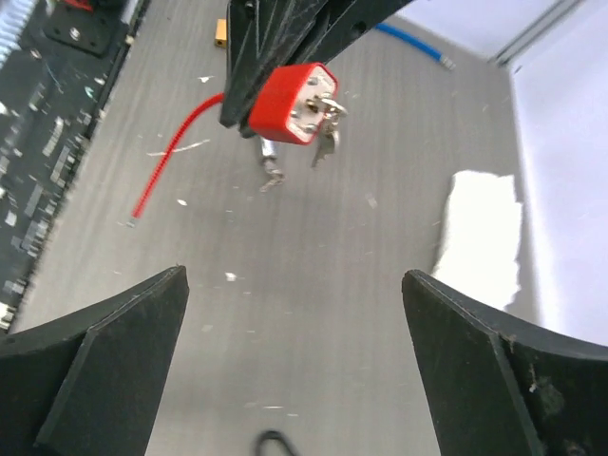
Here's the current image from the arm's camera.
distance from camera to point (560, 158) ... 67.2cm
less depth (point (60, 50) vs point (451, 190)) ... point (60, 50)
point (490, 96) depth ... 75.7cm
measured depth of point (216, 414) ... 38.8cm
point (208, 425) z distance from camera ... 38.2cm
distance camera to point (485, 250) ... 53.1cm
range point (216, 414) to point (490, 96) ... 76.5cm
